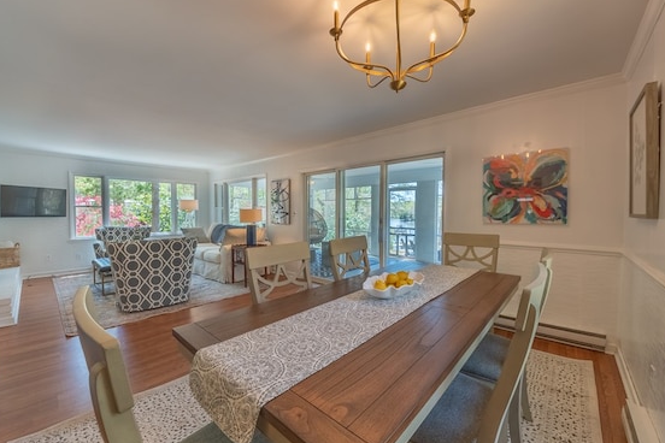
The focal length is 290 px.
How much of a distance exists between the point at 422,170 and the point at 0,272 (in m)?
6.18

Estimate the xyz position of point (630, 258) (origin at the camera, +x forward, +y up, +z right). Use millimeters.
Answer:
(2143, -274, 2230)

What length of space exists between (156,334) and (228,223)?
450 centimetres

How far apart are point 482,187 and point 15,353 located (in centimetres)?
472

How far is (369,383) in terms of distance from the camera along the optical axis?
81 cm

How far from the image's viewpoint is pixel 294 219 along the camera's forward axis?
216 inches

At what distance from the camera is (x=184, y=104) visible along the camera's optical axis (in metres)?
3.06

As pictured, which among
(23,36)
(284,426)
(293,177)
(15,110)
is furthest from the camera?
(293,177)

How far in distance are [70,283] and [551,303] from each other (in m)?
7.03

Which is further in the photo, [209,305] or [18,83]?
[209,305]

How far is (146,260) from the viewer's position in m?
3.60

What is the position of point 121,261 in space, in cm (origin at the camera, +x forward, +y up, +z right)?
(349, -48, -250)

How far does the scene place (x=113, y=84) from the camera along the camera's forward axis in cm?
262

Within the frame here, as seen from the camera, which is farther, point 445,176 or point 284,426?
point 445,176

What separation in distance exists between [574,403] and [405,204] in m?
2.61

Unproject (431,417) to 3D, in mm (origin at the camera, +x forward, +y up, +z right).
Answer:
(1067, -723, 369)

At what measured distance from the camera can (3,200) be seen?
5201 mm

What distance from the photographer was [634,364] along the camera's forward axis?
1.91 meters

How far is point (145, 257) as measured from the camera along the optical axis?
359 cm

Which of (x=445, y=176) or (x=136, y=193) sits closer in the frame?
(x=445, y=176)

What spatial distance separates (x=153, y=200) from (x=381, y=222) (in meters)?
5.65

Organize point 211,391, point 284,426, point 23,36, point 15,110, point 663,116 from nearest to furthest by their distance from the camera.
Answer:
1. point 284,426
2. point 211,391
3. point 663,116
4. point 23,36
5. point 15,110

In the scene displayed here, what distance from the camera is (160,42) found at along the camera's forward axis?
1.98 meters
